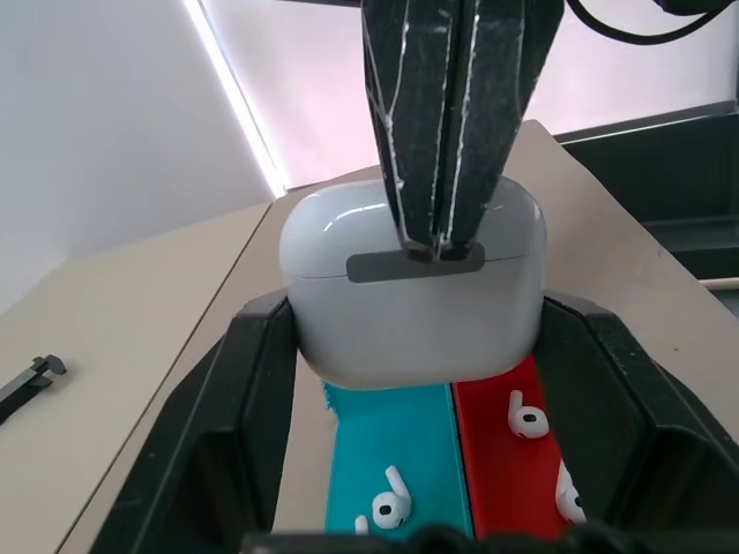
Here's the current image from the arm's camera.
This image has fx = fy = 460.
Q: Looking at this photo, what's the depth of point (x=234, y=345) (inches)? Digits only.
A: 2.9
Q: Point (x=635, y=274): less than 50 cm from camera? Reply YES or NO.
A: YES
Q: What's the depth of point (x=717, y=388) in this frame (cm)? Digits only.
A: 20.2
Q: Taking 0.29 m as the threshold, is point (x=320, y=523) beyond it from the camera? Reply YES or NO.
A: NO
